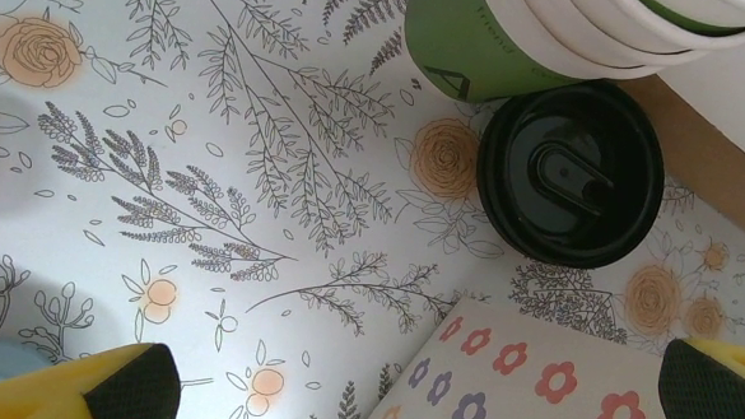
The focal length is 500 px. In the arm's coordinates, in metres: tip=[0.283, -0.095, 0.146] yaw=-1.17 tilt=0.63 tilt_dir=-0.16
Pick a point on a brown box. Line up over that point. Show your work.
Brown box: at (722, 175)
Where the gripper would land: (304, 282)
Offset right in the picture: about 0.212 m
Offset up in the picture: about 0.048 m
Picture right, in the arm's axes = (cos(yaw), sin(yaw)) = (cos(-1.17), sin(-1.17)) = (0.390, -0.921)
Picture up, in the arm's axes = (-sin(yaw), cos(yaw)) = (0.921, 0.390)
Move = offset right * picture right + offset up * picture up = 0.212 * (0.390, -0.921) + 0.048 * (0.921, 0.390) = (0.127, -0.177) m
New position = tip + move = (0.283, -0.095) + (0.127, -0.177) = (0.410, -0.272) m
Length of the move = sqrt(0.127^2 + (-0.177)^2) = 0.218 m
Lined up before the move (within 0.02 m)? 0.218 >= 0.02, so no
